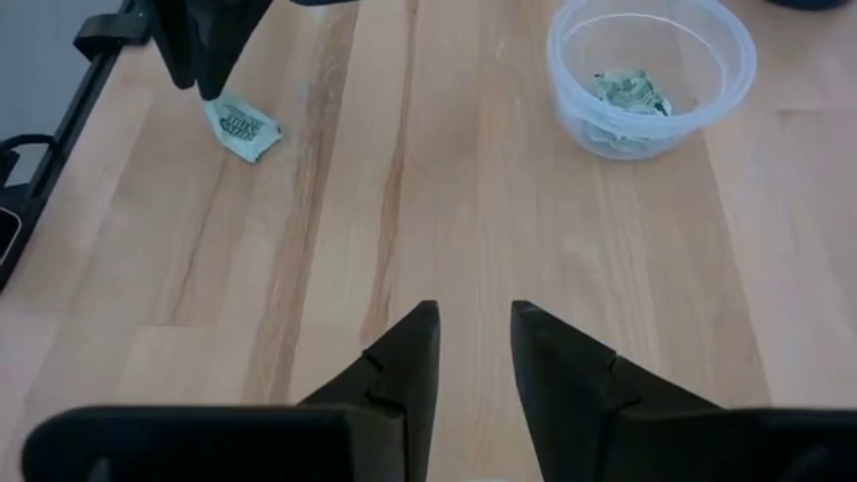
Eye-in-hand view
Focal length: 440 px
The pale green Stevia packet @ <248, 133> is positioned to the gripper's left.
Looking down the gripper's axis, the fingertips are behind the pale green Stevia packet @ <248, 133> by 0.197 m.
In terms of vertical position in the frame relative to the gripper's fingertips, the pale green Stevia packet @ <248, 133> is further up.
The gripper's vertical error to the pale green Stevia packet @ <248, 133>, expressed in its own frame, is 0.024 m up.
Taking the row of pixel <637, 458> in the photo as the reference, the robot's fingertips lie above it.
